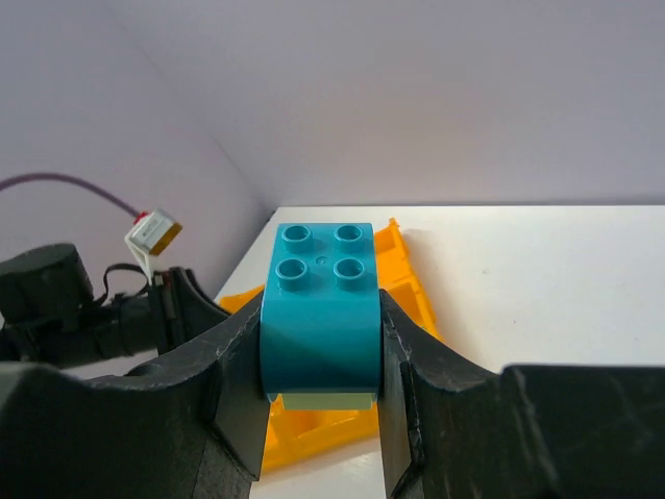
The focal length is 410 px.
* **est. distance the teal-blue lego at (323, 301) to the light green lego at (327, 399):** 2.7 centimetres
* **real distance the spot at (629, 109) to the spot at (112, 171):** 84.4 centimetres
* **the light green lego at (327, 399) depth value:** 11.1 centimetres
* **the spot at (629, 109) depth beyond the teal-blue lego at (323, 301):** 37.9 centimetres
* **the spot at (478, 465) camera distance:** 4.3 centimetres
* **the spot at (121, 188) or the spot at (205, 276) in front:** The spot at (121, 188)
* **the spot at (112, 171) or the spot at (607, 48) nearer camera:** The spot at (607, 48)
* **lens-to-spot at (397, 200) distance:** 82.7 centimetres
